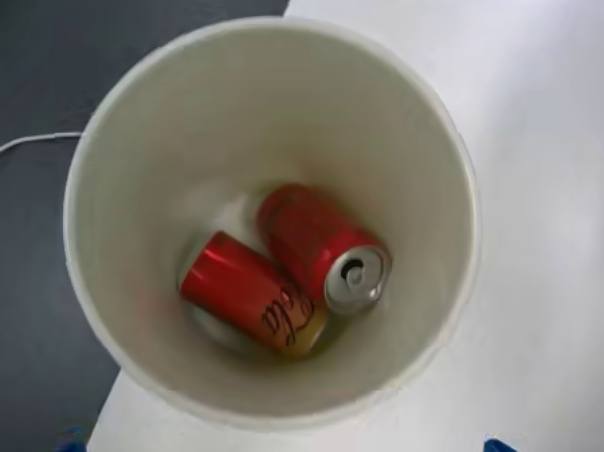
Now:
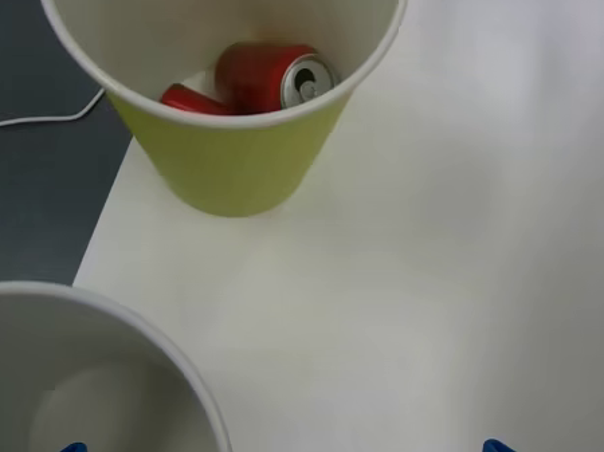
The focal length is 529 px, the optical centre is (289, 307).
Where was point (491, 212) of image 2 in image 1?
[541, 369]
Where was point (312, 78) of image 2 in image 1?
[361, 265]
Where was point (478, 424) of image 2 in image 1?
out of view
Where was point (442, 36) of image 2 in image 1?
[509, 165]
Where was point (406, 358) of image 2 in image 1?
out of view
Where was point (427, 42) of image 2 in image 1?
[492, 171]
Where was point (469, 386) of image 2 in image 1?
out of view
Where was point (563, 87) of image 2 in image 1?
out of view
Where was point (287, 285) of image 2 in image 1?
[317, 437]
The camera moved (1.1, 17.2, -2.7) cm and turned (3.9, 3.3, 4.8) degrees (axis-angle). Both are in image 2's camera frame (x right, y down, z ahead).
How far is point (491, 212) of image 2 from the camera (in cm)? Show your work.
In image 1: (541, 369)
Lens distortion: small
Corrected for the turn = (541, 369) rotated by (-3.9, -3.3, -4.8) degrees = (512, 384)
Disparity in y = 384 - 212 = 172 px
Pixels from centre = 384 - 307 = 77 px
Depth = (focal length · move down - pixels from centre · move ahead) / disparity = (529 · 17.2 - 77 · (-2.7)) / 172 = (9098.8 - (-207.9)) / 172 = 9306.7 / 172 = 54.1 cm
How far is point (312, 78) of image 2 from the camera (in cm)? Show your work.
In image 1: (361, 265)
Lens distortion: small
Corrected for the turn = (361, 265) rotated by (-3.9, -3.3, -4.8) degrees = (328, 297)
Disparity in y = 297 - 78 = 219 px
Pixels from centre = 297 - 307 = -10 px
Depth = (focal length · move down - pixels from centre · move ahead) / disparity = (529 · 17.2 - (-10) · (-2.7)) / 219 = (9098.8 - 27) / 219 = 9071.8 / 219 = 41.4 cm
